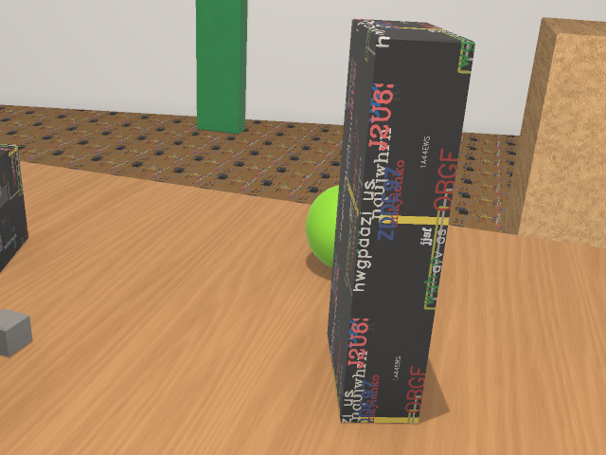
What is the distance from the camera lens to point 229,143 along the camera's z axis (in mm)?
3089

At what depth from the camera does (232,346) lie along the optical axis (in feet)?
1.195

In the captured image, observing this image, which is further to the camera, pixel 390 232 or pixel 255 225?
pixel 255 225

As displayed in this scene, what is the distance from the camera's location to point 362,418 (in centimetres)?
30.8

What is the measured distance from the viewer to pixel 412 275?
27.9 cm

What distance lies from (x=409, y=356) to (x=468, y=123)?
11.233 ft

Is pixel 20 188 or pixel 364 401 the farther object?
pixel 20 188

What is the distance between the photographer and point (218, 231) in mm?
515

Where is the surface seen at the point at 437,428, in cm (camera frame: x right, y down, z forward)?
(6.5, 9.6, 30.8)

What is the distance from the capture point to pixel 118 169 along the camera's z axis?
2636mm

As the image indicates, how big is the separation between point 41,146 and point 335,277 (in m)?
2.820

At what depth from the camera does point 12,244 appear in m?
0.451

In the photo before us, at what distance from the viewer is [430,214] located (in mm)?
269

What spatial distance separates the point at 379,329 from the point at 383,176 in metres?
0.072

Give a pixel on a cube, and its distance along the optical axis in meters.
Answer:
[13, 331], 0.342 meters

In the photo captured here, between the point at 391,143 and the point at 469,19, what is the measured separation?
3361 mm

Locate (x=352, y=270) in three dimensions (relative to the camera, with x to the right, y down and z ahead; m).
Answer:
(0.022, 0.019, 0.284)

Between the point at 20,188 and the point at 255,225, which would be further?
the point at 255,225
